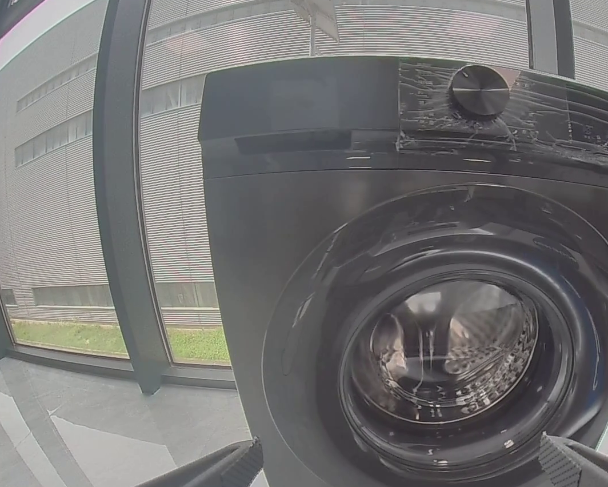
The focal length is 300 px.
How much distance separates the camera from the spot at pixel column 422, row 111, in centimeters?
It's roughly 26.3 cm from the lens.
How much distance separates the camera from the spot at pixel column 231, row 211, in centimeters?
It's roughly 33.6 cm from the lens.
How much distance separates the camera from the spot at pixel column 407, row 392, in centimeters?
It's roughly 39.4 cm from the lens.
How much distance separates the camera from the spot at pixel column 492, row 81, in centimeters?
It's roughly 24.1 cm from the lens.
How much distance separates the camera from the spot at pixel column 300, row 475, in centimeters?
It's roughly 38.1 cm from the lens.
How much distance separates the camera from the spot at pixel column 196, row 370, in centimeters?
It's roughly 117.6 cm from the lens.
